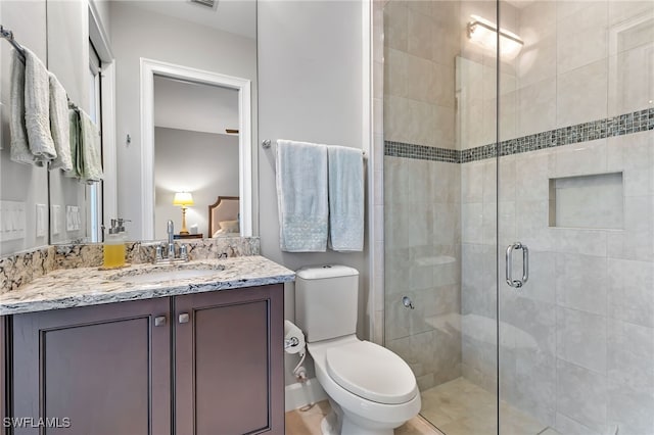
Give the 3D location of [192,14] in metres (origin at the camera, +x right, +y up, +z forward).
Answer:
(-0.67, 1.01, 1.51)

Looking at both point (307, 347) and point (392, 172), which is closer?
point (307, 347)

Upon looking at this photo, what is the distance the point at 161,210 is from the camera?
1473 millimetres

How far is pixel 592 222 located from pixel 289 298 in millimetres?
1654

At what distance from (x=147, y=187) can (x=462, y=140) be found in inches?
75.5

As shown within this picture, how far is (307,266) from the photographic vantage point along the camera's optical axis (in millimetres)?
1767

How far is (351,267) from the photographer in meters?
1.89

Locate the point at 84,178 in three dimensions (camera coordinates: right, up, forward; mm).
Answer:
(-1017, 165, 1271)

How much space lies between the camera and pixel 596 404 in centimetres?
149

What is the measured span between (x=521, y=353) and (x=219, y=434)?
5.51 feet

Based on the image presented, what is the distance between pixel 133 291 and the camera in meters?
0.92

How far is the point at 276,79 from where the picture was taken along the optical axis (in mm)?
1684

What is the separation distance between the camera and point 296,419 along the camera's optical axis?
1.65 metres

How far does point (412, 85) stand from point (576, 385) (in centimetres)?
193

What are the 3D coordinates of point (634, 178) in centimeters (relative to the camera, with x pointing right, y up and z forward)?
(144, 18, 142)

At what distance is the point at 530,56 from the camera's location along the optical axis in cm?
182

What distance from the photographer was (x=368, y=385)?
130 centimetres

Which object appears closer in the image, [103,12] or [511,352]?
[103,12]

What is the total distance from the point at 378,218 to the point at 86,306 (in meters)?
1.50

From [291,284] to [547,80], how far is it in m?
1.88
